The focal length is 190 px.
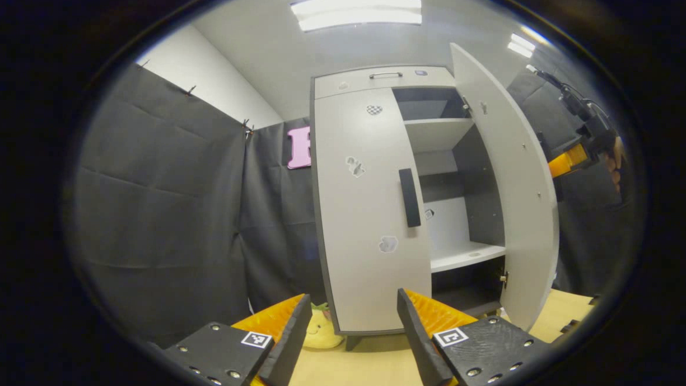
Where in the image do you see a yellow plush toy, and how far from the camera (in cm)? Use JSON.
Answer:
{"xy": [321, 334], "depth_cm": 42.8}

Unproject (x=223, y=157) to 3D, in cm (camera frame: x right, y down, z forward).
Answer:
(-74.0, -25.6, 97.3)

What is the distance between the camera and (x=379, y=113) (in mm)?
499

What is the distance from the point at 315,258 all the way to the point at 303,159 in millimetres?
681

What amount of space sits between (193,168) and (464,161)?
1259 mm

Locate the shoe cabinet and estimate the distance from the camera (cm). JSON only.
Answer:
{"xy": [382, 79], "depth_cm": 53.2}

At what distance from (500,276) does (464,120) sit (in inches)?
23.15

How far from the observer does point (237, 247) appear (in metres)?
0.918

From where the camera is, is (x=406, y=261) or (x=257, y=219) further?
(x=257, y=219)

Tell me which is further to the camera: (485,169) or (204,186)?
(204,186)

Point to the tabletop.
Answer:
(364, 374)

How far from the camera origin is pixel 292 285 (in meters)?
0.961

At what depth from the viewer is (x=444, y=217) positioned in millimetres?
673

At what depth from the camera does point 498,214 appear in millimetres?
415

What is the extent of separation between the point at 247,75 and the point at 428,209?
8.287 ft

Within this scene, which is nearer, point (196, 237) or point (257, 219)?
point (196, 237)

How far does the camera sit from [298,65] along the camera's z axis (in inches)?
66.14

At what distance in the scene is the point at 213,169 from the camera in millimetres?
878

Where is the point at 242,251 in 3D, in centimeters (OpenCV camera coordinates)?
(-61.0, 38.8, 96.0)

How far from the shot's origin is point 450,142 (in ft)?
2.075
